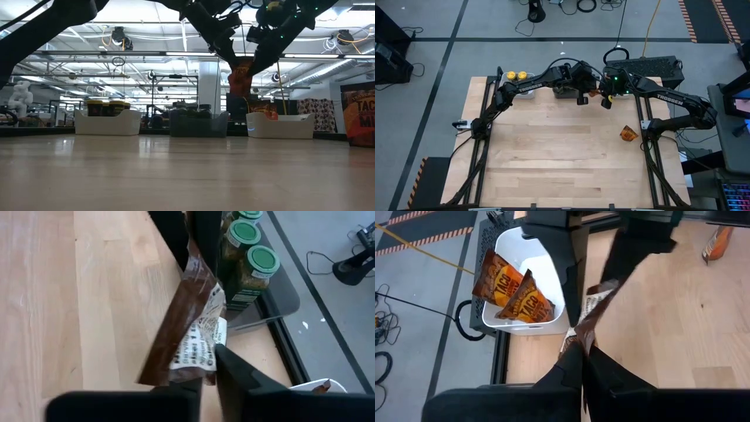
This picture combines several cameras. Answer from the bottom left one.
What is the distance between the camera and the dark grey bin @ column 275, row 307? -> Its depth is about 30.5 cm.
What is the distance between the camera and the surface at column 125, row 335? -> Its depth is about 28.3 cm.
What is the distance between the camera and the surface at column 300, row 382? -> Its depth is about 28.4 cm.
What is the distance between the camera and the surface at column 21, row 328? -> Its depth is about 26.1 cm.
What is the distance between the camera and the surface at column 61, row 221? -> Its depth is about 34.2 cm.
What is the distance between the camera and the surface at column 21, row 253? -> Its depth is about 30.4 cm.
